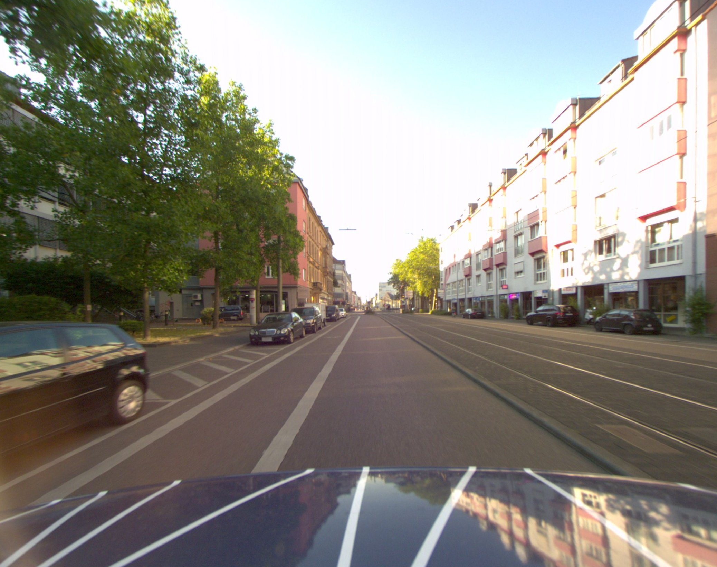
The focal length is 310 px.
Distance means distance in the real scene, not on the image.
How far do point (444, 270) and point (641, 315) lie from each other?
5155 cm

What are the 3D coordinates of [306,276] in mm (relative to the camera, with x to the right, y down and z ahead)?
(-6679, -725, 40572)

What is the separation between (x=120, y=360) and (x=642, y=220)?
2581 centimetres

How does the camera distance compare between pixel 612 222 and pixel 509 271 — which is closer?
pixel 612 222

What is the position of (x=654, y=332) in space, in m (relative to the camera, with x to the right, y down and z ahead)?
(15.59, 2.59, 15.99)

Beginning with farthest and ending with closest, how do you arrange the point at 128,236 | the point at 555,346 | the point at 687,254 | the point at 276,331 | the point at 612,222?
the point at 612,222, the point at 687,254, the point at 276,331, the point at 128,236, the point at 555,346

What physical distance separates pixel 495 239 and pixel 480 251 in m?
7.77

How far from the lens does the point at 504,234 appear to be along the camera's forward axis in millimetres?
37626

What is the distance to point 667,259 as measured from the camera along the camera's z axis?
17.6 meters

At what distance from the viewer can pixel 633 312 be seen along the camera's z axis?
54.6 ft

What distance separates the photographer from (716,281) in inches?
581

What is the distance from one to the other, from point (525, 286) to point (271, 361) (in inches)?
1220

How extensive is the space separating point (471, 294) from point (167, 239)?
2097 inches

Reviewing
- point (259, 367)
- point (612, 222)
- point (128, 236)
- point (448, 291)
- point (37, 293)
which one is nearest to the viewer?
point (259, 367)

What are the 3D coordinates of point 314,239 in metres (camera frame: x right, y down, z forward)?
(-6.56, -6.33, 47.85)

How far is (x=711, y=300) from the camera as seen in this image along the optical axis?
14.9 metres

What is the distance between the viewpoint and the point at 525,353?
8.94 metres

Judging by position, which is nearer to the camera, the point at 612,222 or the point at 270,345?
the point at 270,345

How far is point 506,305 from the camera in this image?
36550 mm

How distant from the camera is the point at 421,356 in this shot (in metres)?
9.10

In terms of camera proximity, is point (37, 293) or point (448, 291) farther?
point (448, 291)

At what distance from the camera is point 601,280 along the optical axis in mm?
23241

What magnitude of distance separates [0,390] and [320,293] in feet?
166
